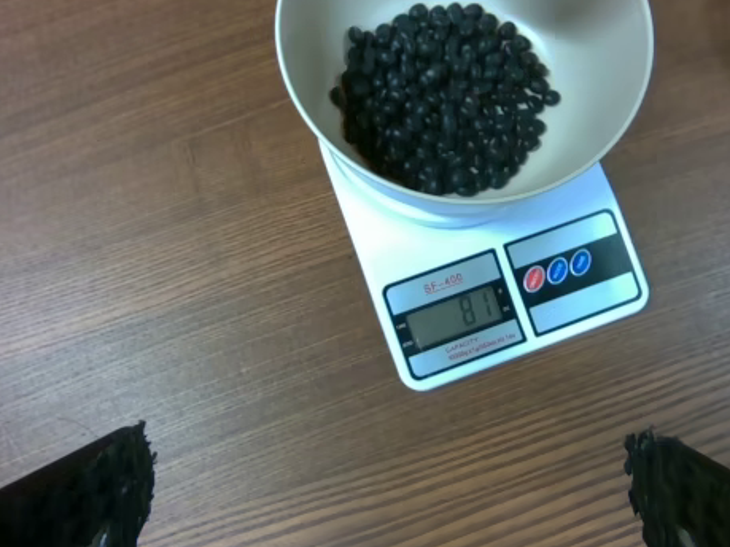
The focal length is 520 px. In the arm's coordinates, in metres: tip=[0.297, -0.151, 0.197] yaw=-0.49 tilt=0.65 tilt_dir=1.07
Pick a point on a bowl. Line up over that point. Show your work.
Bowl: pixel (587, 26)
Where the gripper would land: (401, 404)
Error right in the image ≈ 0.095 m
Error up in the image ≈ 0.194 m
Image right, in the arm's axes = (cos(yaw), sin(yaw)) = (cos(-0.49), sin(-0.49)) = (0.882, -0.471)
Image up, in the arm's axes = (-sin(yaw), cos(yaw)) = (0.471, 0.882)
Move = error right × image right + error up × image up = 0.095 × (0.882, -0.471) + 0.194 × (0.471, 0.882) = (0.175, 0.126) m
Goal = tip + move = (0.297, -0.151) + (0.175, 0.126) = (0.472, -0.025) m
Length of the move = √(0.175² + 0.126²) = 0.216 m
Lined up before moving (within 0.02 m)? 0.216 ≥ 0.02, so no
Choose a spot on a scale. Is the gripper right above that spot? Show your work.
Scale: pixel (503, 282)
Where the gripper would land: (401, 404)
Error right in the image ≈ 0.057 m
Error up in the image ≈ 0.069 m
Image right, in the arm's axes = (cos(yaw), sin(yaw)) = (cos(-0.49), sin(-0.49)) = (0.882, -0.471)
Image up, in the arm's axes = (-sin(yaw), cos(yaw)) = (0.471, 0.882)
Move = error right × image right + error up × image up = 0.057 × (0.882, -0.471) + 0.069 × (0.471, 0.882) = (0.083, 0.034) m
Goal = tip + move = (0.297, -0.151) + (0.083, 0.034) = (0.380, -0.117) m
Length of the move = √(0.083² + 0.034²) = 0.090 m
Lined up (within 0.02 m)? 0.090 ≥ 0.02, so no
